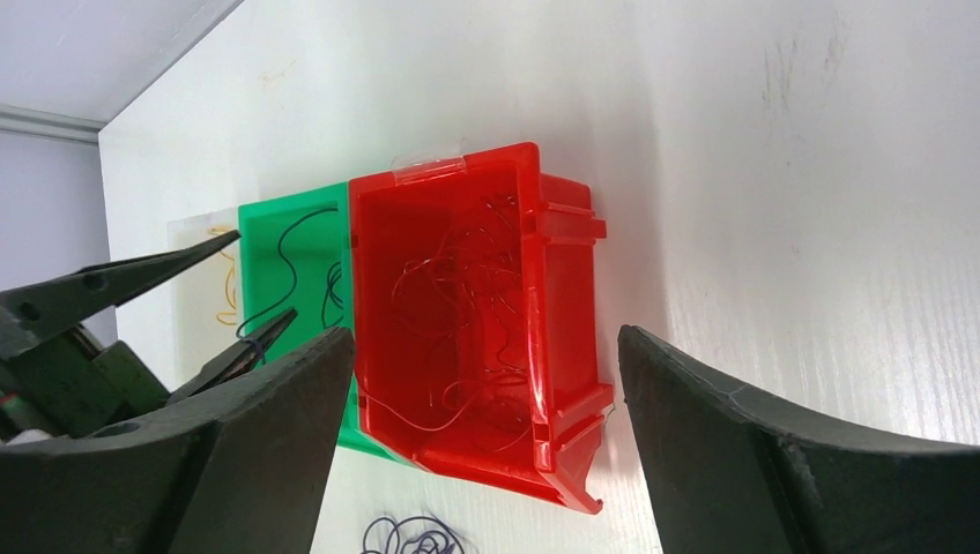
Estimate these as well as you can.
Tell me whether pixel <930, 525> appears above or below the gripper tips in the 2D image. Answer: Below.
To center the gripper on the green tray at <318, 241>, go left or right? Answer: Left.
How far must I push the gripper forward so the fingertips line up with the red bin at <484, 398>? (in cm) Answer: 6.1 cm.
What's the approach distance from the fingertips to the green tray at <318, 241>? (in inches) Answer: 6.8 in.
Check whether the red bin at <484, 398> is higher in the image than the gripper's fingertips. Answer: No.
